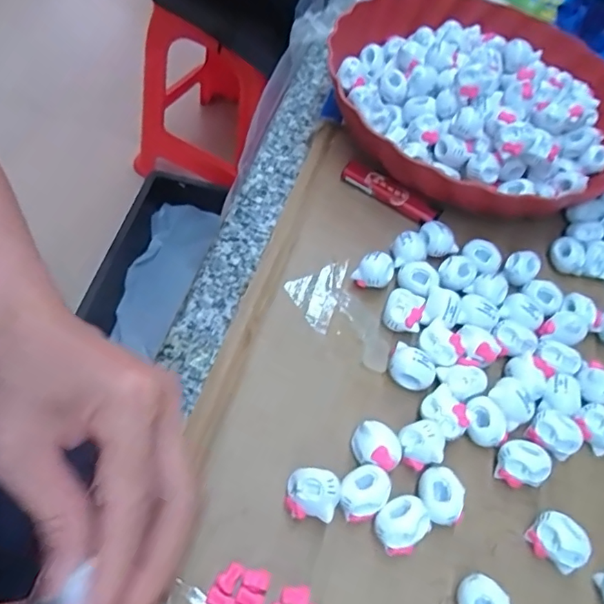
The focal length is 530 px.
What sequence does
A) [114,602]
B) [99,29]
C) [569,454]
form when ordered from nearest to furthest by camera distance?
1. [114,602]
2. [569,454]
3. [99,29]

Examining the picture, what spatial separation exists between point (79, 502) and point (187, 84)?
1363 millimetres

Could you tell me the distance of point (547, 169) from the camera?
1.187 ft

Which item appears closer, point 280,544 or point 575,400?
point 280,544

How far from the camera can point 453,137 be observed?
356mm

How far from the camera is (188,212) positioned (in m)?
1.133

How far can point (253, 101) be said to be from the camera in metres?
0.977

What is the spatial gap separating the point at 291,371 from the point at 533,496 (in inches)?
5.64

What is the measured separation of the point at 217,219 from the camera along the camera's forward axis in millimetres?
1133

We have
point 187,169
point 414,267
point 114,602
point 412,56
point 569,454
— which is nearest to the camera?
point 114,602

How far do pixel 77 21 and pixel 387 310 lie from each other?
1.715 meters

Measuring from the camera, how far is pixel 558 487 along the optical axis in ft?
0.945

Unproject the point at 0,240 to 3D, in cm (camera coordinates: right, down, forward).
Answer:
(-14.6, -3.0, 25.9)

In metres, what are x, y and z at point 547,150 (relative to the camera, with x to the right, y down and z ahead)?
(0.164, -0.102, 0.345)

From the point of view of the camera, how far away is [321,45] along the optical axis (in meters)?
0.467

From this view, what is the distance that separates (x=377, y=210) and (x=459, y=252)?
0.221 feet

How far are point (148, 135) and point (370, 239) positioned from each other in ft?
3.225

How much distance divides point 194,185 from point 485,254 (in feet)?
2.809

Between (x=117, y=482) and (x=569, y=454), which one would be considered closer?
(x=117, y=482)

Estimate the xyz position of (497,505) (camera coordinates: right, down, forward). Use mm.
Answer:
(101, 104, 274)

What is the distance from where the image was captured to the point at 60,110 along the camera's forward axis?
5.385ft

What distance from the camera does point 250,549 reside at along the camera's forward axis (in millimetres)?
249

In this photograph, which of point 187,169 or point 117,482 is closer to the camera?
point 117,482
